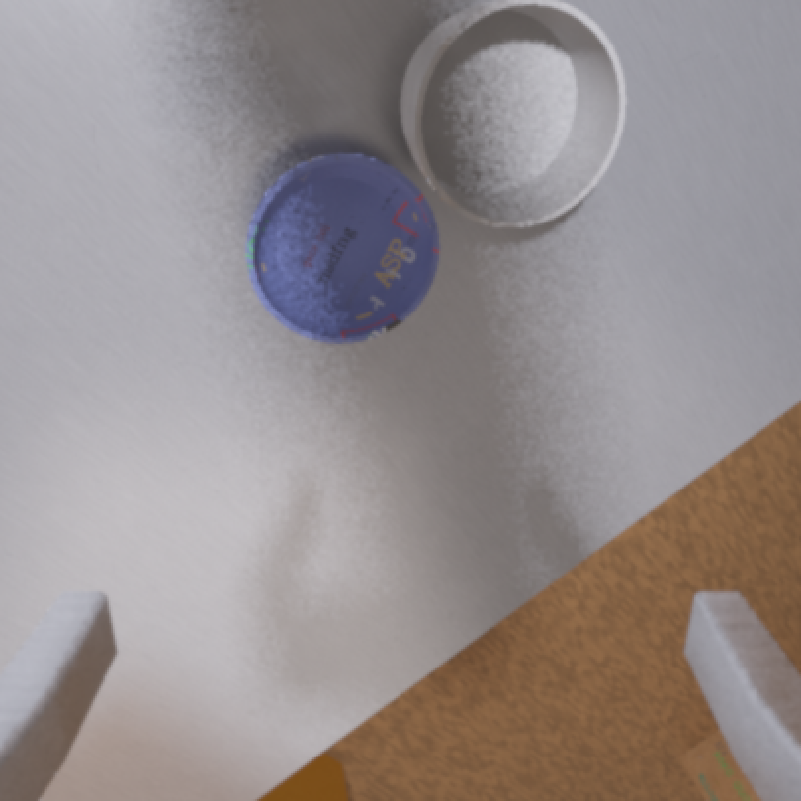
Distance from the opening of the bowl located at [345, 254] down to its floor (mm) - 20 mm
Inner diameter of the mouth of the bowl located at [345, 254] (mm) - 83 mm
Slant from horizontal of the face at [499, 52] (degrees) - 0 deg
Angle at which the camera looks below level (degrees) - 60 deg
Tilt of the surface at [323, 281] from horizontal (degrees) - 0 deg
